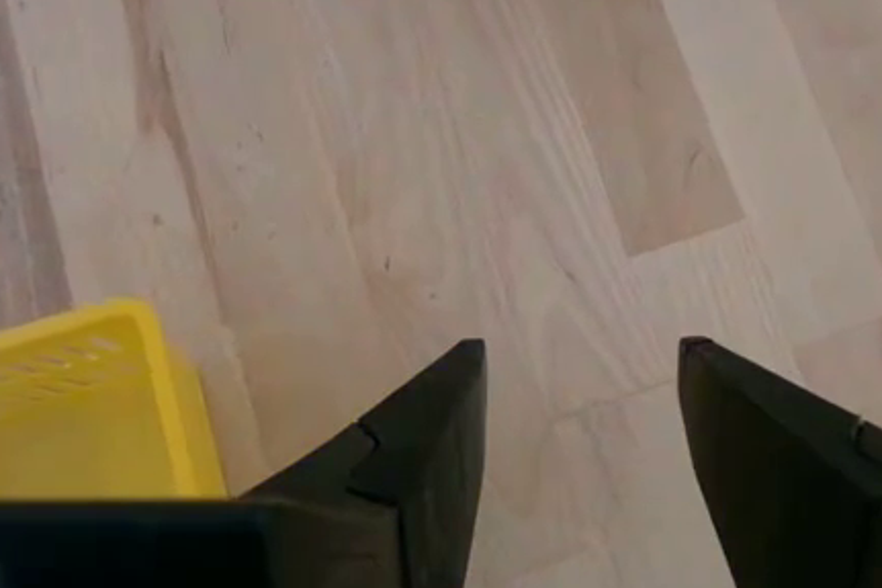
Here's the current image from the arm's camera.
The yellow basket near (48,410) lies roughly 186 millimetres from the fingertips.
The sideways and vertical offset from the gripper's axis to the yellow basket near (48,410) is 157 millimetres left and 62 millimetres down.
